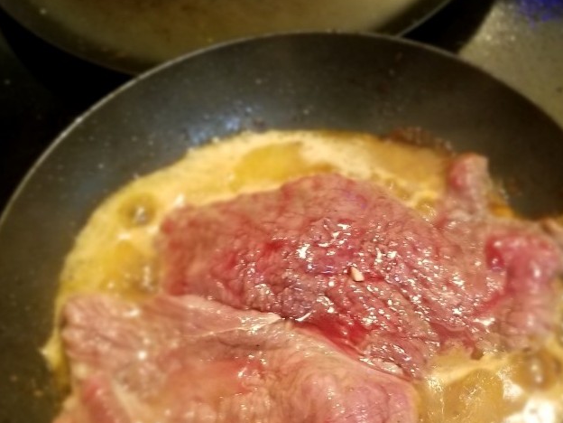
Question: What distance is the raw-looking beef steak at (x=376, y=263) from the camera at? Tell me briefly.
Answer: About 386mm from the camera.

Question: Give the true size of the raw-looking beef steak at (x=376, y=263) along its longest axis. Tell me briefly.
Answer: 142mm.

